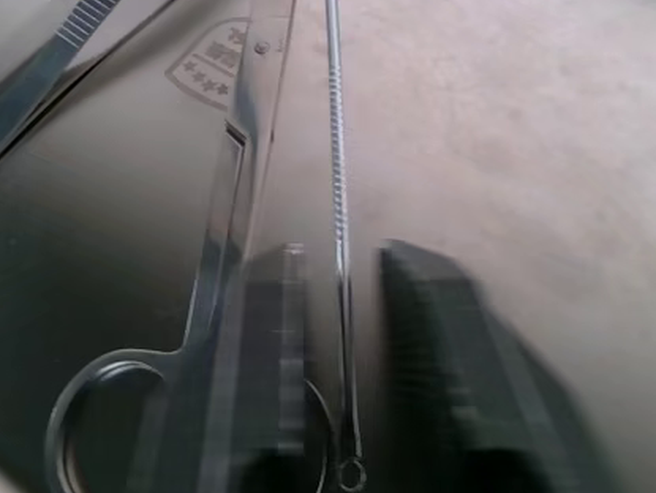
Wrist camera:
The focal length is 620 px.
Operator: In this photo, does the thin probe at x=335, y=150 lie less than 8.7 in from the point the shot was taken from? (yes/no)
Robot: yes
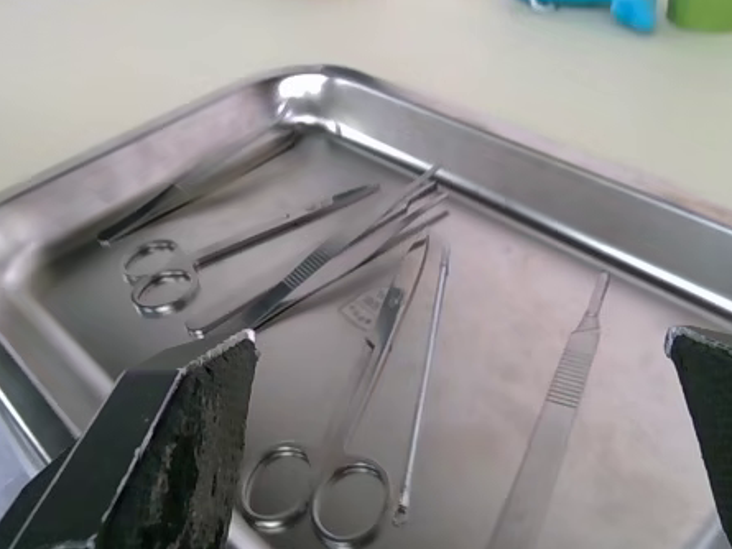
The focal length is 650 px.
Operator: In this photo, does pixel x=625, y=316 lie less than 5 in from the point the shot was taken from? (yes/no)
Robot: no
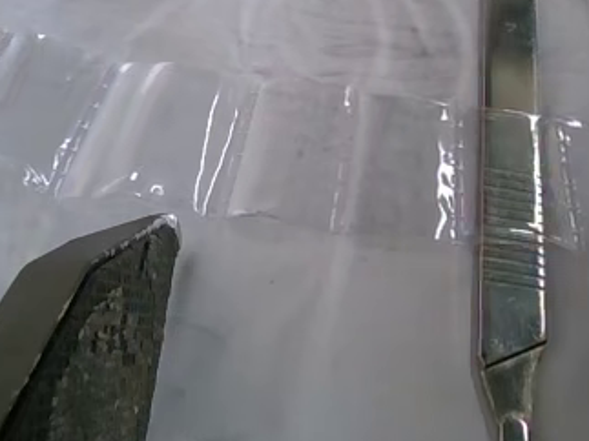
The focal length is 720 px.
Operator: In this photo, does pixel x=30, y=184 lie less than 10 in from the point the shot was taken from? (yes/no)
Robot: yes
